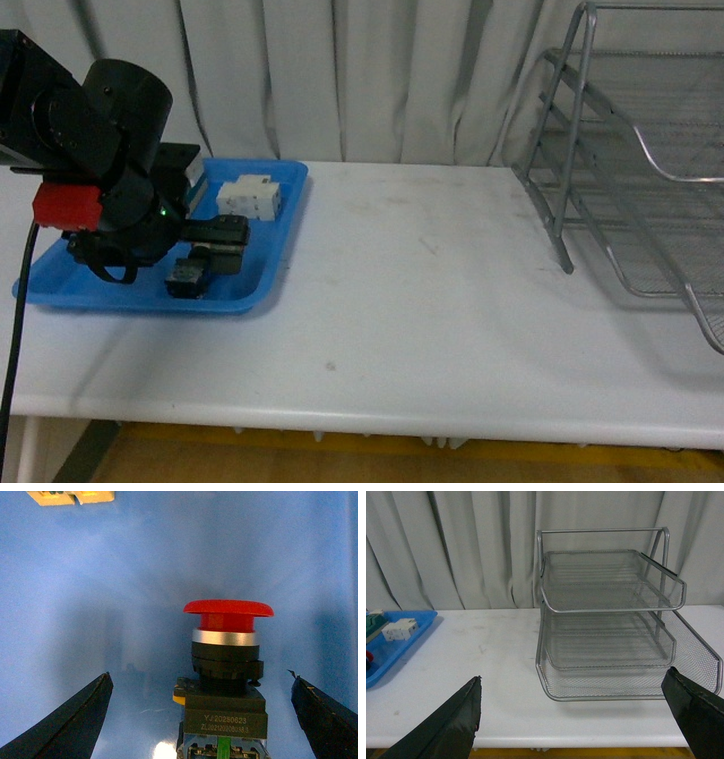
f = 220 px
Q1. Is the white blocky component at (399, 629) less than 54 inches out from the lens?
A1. Yes

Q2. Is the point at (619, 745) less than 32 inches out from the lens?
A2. Yes

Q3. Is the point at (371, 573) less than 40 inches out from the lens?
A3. Yes

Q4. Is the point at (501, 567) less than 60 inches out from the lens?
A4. Yes

